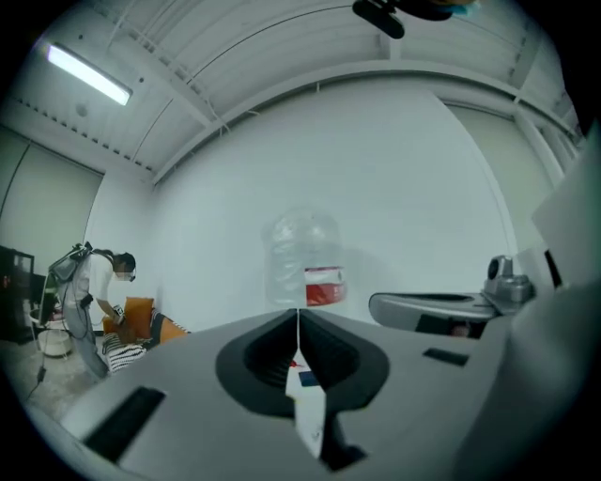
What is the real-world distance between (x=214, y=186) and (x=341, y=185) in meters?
1.06

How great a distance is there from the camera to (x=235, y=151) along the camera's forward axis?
1.11 metres

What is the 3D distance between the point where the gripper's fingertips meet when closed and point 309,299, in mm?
253

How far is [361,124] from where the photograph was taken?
726 mm

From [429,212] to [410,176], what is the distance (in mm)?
209

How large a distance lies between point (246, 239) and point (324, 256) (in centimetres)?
59.8

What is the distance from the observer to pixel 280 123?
98.4 centimetres

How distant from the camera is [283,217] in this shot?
1.361 ft

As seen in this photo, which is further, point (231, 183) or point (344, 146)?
point (231, 183)

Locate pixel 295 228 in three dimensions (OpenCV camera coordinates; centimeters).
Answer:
(-1.5, -3.4, 39.3)

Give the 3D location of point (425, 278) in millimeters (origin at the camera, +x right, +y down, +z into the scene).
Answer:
(524, 158, 469)

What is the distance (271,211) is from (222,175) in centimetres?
72.0

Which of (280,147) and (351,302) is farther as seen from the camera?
(280,147)

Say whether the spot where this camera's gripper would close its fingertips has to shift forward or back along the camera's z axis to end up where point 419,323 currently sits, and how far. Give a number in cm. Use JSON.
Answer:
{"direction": "back", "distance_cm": 3.8}

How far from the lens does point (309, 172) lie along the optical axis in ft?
2.53

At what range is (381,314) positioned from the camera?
0.340 ft

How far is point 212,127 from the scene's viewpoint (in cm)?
117.1

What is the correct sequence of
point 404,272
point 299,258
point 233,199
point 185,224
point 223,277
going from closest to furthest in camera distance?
point 299,258
point 404,272
point 223,277
point 233,199
point 185,224

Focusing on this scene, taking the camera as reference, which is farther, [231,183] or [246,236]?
[231,183]

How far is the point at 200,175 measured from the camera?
4.118ft

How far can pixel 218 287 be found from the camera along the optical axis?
837 mm

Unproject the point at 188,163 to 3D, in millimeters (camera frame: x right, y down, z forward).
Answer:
(-1550, -1063, 1511)

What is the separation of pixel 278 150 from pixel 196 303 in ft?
4.24

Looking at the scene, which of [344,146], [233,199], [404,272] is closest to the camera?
[404,272]

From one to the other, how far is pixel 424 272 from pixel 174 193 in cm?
253.5

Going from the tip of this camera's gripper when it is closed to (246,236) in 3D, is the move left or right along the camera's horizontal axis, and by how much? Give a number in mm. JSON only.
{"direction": "left", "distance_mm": 339}

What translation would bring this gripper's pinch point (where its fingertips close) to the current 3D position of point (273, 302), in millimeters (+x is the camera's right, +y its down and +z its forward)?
(-85, 124, 270)
